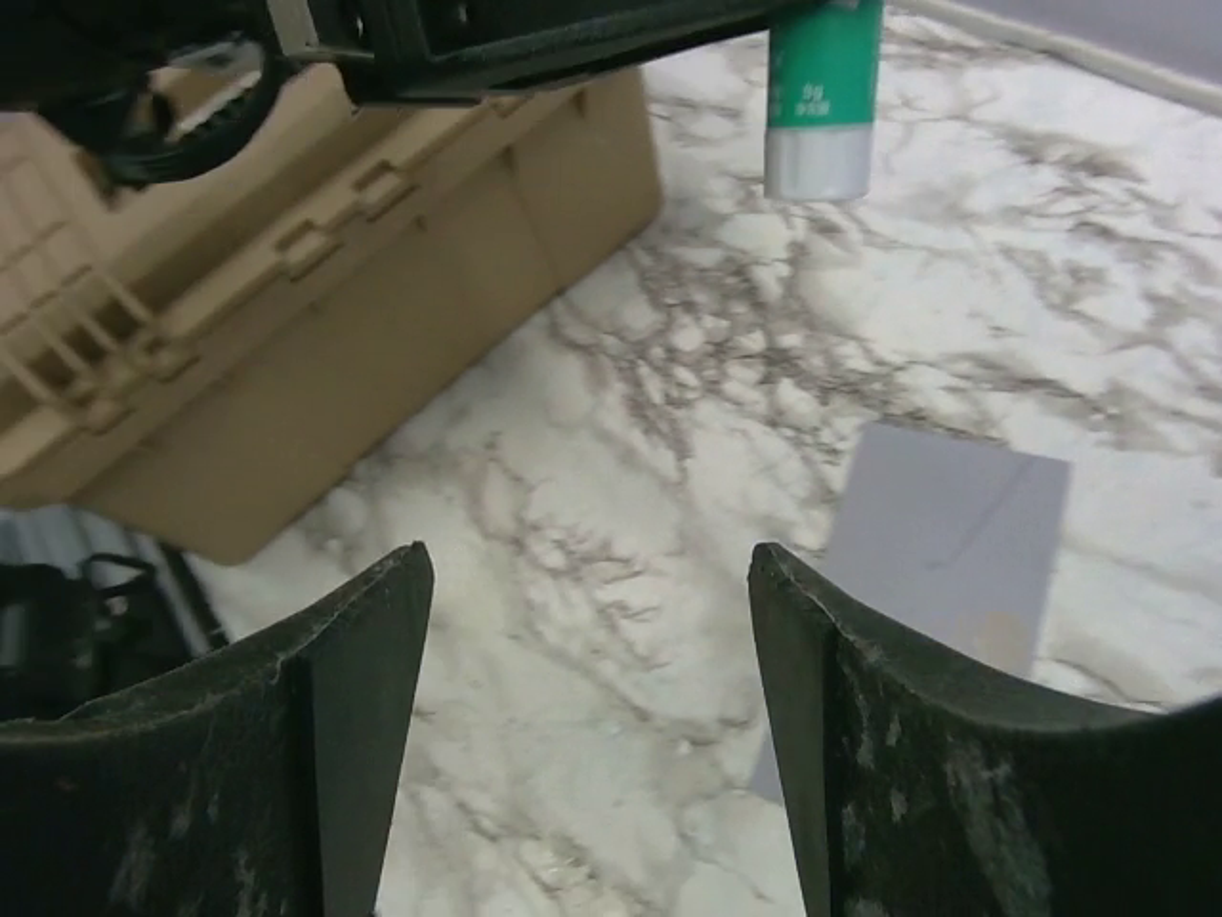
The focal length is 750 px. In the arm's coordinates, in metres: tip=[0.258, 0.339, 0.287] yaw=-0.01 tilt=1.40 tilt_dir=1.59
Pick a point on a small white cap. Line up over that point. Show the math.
Small white cap: pixel (812, 163)
Spot straight below the gripper: (727, 768)
Offset right in the image ≈ 0.051 m
Offset up in the image ≈ 0.053 m
Image right, in the arm's axes = (cos(yaw), sin(yaw)) = (cos(-0.01), sin(-0.01)) = (1.000, -0.010)
Image up, in the arm's axes = (-sin(yaw), cos(yaw)) = (0.010, 1.000)
Move = offset right × image right + offset up × image up = 0.051 × (1.000, -0.010) + 0.053 × (0.010, 1.000) = (0.052, 0.052) m
Goal = tip + move = (0.258, 0.339) + (0.052, 0.052) = (0.310, 0.391) m
Length of the move = √(0.052² + 0.052²) = 0.074 m
Lined up to begin with (within 0.02 m)? 0.074 ≥ 0.02, so no
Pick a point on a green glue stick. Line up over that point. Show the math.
Green glue stick: pixel (825, 46)
Spot straight below the gripper: (727, 768)
Offset right in the image ≈ 0.055 m
Offset up in the image ≈ 0.064 m
Image right, in the arm's axes = (cos(yaw), sin(yaw)) = (cos(-0.01), sin(-0.01)) = (1.000, -0.010)
Image up, in the arm's axes = (-sin(yaw), cos(yaw)) = (0.010, 1.000)
Move = offset right × image right + offset up × image up = 0.055 × (1.000, -0.010) + 0.064 × (0.010, 1.000) = (0.056, 0.063) m
Goal = tip + move = (0.258, 0.339) + (0.056, 0.063) = (0.314, 0.402) m
Length of the move = √(0.056² + 0.063²) = 0.084 m
Lined up to begin with (within 0.02 m)? 0.084 ≥ 0.02, so no
